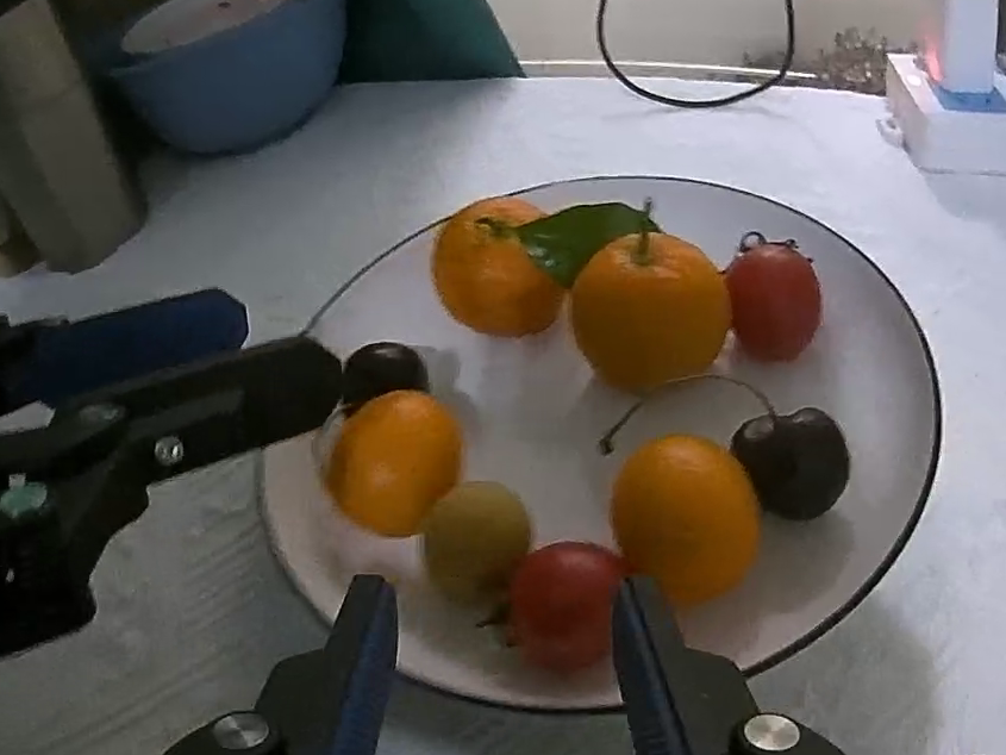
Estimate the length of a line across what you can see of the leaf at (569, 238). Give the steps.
Real span: about 3.2 cm
Edge pixels: (535, 261), (625, 203)
Span in pixels = sqrt((625 - 535)^2 + (261 - 203)^2) = 107 px
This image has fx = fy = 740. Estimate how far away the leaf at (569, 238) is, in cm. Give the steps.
Depth = focal length * real span / span in pixels = 740 * 3.2 / 107 = 22.1 cm
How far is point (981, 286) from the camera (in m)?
0.209
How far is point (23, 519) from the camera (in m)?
0.073
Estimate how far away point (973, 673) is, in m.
0.133
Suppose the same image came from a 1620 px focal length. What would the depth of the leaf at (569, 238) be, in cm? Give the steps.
Depth = focal length * real span / span in pixels = 1620 * 3.2 / 107 = 48.4 cm
